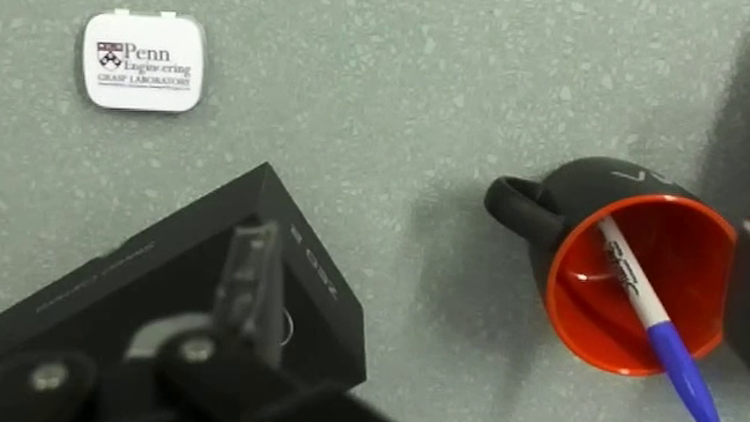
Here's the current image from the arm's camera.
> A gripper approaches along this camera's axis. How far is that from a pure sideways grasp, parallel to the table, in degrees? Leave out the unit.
69
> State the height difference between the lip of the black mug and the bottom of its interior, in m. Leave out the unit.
0.077
